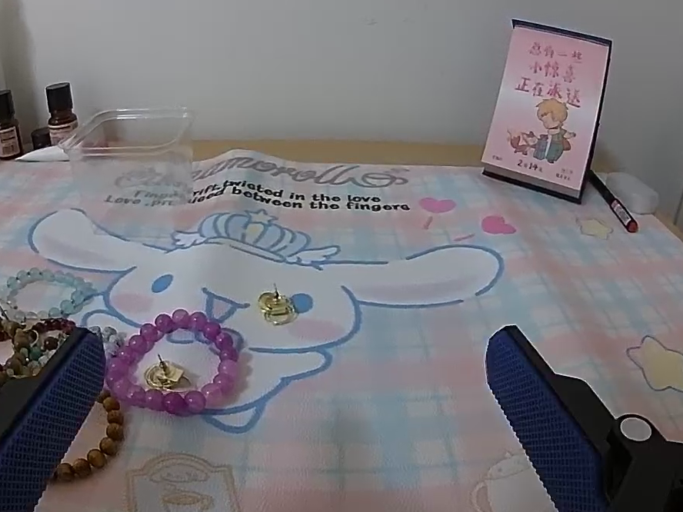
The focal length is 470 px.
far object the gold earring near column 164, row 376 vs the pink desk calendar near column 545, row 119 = pink desk calendar
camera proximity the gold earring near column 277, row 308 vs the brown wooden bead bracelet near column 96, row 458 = brown wooden bead bracelet
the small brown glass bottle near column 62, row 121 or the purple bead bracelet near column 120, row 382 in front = purple bead bracelet
